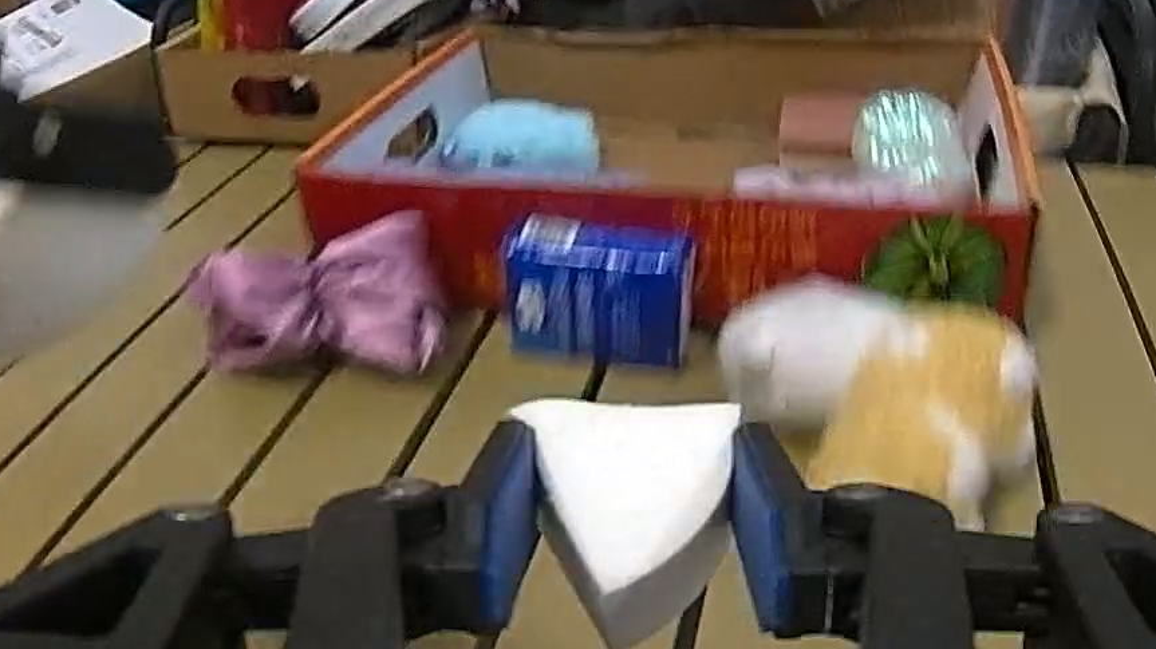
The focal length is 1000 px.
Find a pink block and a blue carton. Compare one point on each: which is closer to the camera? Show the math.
Pink block: at (819, 125), depth ≈ 54.7 cm
Blue carton: at (600, 292), depth ≈ 39.6 cm
Comparison: 39.6 < 54.7
Answer: blue carton
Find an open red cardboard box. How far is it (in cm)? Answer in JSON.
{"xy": [671, 218], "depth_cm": 40.2}
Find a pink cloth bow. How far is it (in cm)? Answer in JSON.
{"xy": [323, 299], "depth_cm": 40.4}
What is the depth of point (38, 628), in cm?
6.9
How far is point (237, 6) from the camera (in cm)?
64.1
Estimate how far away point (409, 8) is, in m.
0.62
